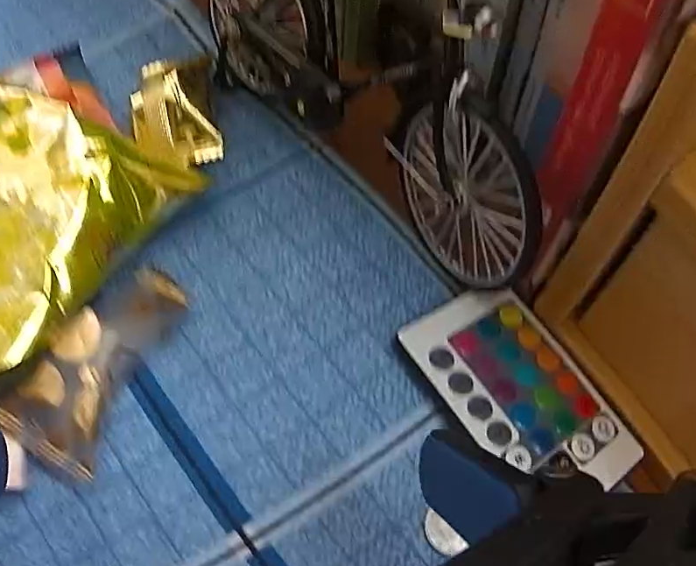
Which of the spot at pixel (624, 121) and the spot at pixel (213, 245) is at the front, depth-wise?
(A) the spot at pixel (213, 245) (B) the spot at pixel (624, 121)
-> B
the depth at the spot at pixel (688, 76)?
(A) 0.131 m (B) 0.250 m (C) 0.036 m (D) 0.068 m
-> A
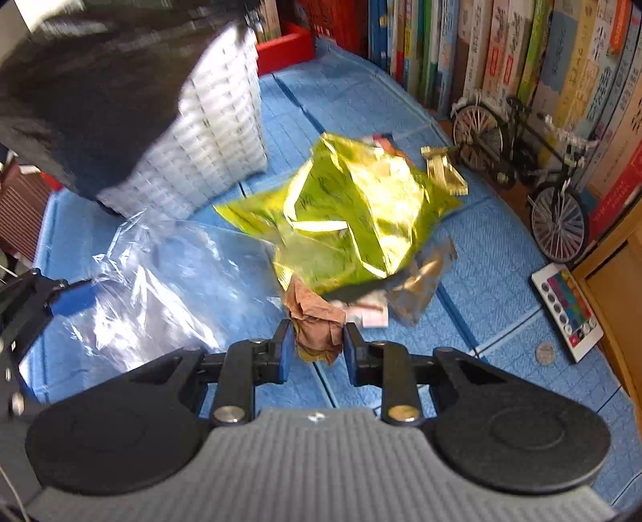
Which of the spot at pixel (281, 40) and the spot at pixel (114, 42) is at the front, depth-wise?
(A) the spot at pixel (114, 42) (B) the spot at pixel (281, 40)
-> A
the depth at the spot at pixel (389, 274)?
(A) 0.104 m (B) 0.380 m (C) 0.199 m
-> C
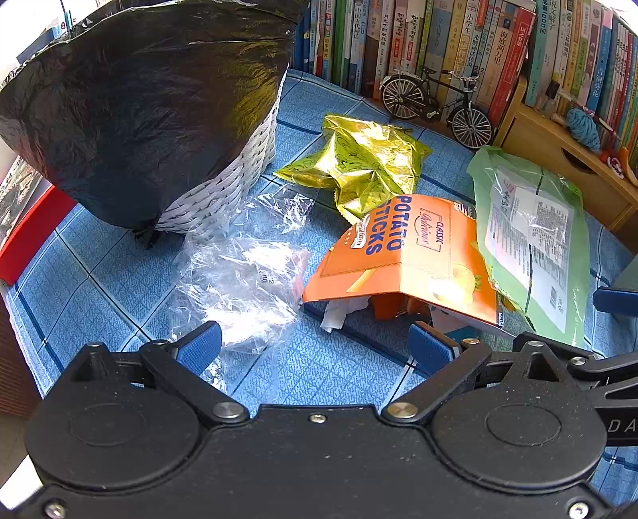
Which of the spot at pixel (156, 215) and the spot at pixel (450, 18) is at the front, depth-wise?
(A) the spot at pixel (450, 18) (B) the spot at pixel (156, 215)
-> B
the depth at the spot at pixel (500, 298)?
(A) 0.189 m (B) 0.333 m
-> A
